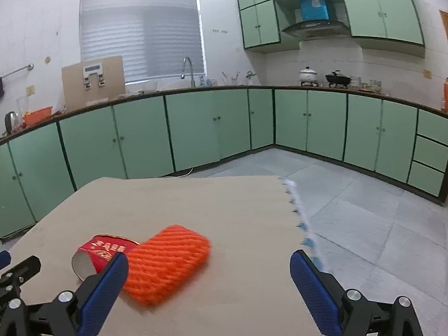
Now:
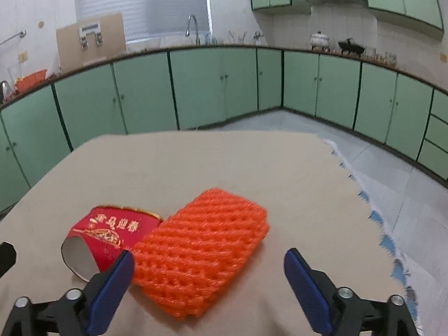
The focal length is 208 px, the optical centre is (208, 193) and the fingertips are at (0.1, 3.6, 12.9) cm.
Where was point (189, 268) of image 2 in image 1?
[149, 272]
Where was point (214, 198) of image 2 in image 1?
[172, 231]
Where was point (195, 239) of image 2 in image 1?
[155, 255]
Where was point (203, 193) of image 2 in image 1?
[167, 228]
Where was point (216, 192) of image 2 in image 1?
[174, 227]
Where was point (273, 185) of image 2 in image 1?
[226, 222]
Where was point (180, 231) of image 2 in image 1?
[146, 251]
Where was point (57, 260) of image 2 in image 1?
[67, 269]
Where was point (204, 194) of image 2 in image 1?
[167, 228]
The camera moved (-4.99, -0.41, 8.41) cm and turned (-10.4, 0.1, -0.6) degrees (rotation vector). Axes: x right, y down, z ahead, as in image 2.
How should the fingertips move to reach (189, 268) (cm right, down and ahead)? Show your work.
In image 1: (149, 272)
Lens distortion: too large to triangulate
Depth by eye ≈ 12.1 cm
Right of the camera ≈ -1.2 cm
Down from the camera ≈ 4.6 cm
From the fingertips = (right, down, depth) - fingertips = (-1.2, 4.6, 12.1) - (0.1, 3.6, 12.9) = (-1.3, 1.0, -0.8) cm
Between the fingers? yes
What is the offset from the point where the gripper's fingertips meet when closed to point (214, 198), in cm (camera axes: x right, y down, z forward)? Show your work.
In image 1: (172, 231)
Lens distortion: small
Without the rotation = (172, 231) rotated by (10.4, -0.1, 0.6) degrees = (172, 192)
Shift in x = 172 - 214 = -42 px
Pixels from centre = 172 - 208 = -36 px
Depth = (focal length × move right - pixels from centre × move ahead) / shift = (208 × (-4.99) - (-36) × 8.41) / (-42) = (-1037.92 - (-302.76)) / (-42) = -735.16 / (-42) = 17.5 cm
Right of the camera = (x - centre x) × depth / focal length = (214 - 208) × 17.5 / 208 = 0.5 cm
Down from the camera = (y - centre y) × depth / focal length = (198 - 193) × 17.5 / 208 = 0.4 cm
From the fingertips = (right, down, depth) - fingertips = (0.5, 0.4, 17.5) - (0.1, 3.6, 12.9) = (0.4, -3.2, 4.6) cm
Between the fingers? no
